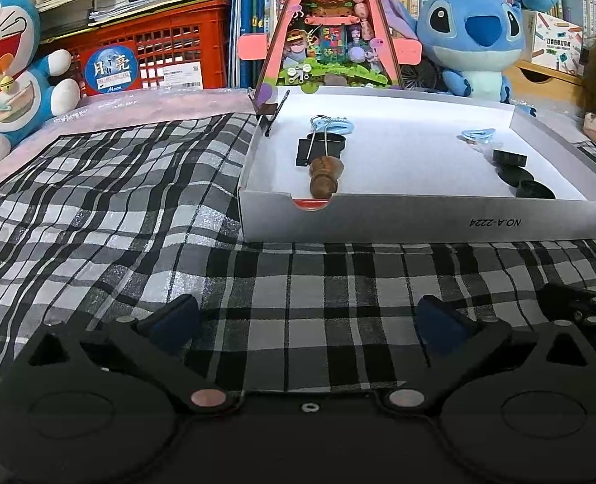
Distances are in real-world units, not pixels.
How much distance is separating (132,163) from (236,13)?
0.946ft

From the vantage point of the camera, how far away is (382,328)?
14.5cm

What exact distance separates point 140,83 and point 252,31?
0.187m

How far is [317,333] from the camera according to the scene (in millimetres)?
144

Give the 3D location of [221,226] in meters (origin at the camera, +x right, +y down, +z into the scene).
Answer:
(-0.044, -0.008, 0.191)

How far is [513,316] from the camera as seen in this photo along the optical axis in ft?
0.467

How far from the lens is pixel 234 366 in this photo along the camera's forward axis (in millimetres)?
132

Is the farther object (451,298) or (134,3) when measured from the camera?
(134,3)

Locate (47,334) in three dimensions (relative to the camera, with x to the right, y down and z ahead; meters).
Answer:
(-0.071, 0.028, 0.074)

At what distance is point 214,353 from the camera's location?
0.136m

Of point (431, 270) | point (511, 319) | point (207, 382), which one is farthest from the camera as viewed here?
point (431, 270)

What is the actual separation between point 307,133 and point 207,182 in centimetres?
12.0

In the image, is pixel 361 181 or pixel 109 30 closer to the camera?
pixel 361 181

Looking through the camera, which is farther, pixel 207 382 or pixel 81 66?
pixel 81 66

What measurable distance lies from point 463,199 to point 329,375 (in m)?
0.113

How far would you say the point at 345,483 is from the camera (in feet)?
0.136

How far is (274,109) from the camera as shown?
278 millimetres

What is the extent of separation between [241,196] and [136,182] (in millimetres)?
119

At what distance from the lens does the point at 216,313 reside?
0.497 ft

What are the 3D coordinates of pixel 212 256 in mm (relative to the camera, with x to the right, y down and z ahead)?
(-45, 8, 175)

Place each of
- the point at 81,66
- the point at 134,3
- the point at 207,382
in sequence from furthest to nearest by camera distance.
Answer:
1. the point at 81,66
2. the point at 134,3
3. the point at 207,382

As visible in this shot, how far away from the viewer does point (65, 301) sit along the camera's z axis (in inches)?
5.55

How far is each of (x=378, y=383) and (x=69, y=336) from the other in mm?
111
